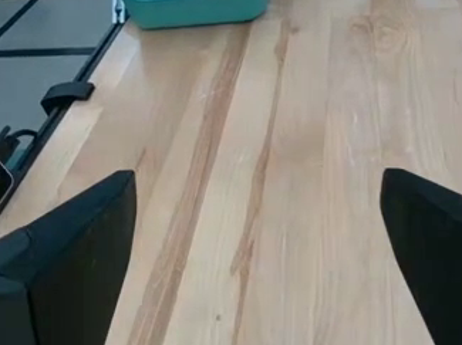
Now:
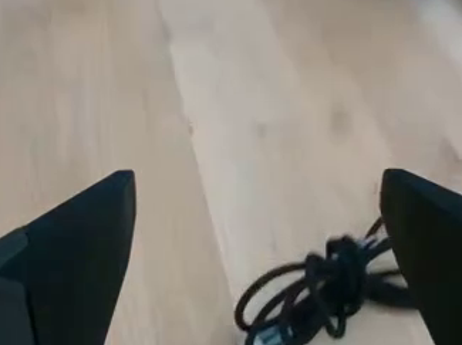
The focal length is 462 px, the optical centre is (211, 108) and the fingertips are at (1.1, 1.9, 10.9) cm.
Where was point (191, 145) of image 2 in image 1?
out of view
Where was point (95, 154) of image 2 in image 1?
[411, 126]
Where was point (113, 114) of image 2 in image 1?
[425, 99]
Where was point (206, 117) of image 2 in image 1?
out of view
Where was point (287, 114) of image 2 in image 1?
out of view
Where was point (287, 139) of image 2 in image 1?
out of view
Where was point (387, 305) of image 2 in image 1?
out of view
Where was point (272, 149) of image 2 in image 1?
out of view
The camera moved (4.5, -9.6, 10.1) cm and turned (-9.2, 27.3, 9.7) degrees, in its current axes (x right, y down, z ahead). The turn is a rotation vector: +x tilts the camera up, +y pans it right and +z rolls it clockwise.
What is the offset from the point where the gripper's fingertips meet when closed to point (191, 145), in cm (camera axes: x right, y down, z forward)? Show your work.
Match in image 1: out of view, so can't triangulate
Depth: about 31.7 cm
Right of the camera = (x - centre x) * depth / focal length = (191 - 211) * 31.7 / 462 = -1.4 cm
Down from the camera = (y - centre y) * depth / focal length = (145 - 108) * 31.7 / 462 = 2.5 cm
Offset = (right, down, depth) - fingertips = (-1.4, 2.5, 31.7) - (1.1, 1.9, 10.9) = (-2.5, 0.6, 20.8) cm
Between the fingers? no
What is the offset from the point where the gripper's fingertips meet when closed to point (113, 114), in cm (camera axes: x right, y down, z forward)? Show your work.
Match in image 1: (425, 99)
Lens distortion: small
Corrected for the turn = (425, 99) rotated by (9.2, -27.3, -9.7) degrees = (183, 12)
Parallax in y = 12 - 114 = -102 px
Pixels from centre = 12 - 108 = -96 px
Depth = (focal length * move down - pixels from centre * move ahead) / parallax = (462 * (-9.6) - (-96) * 10.1) / (-102) = (-4435.2 - (-969.6)) / (-102) = -3465.6 / (-102) = 34.0 cm
Right of the camera = (x - centre x) * depth / focal length = (113 - 211) * 34.0 / 462 = -7.2 cm
Down from the camera = (y - centre y) * depth / focal length = (114 - 108) * 34.0 / 462 = 0.4 cm
Offset = (right, down, depth) - fingertips = (-7.2, 0.4, 34.0) - (1.1, 1.9, 10.9) = (-8.3, -1.5, 23.1) cm
Between the fingers? no
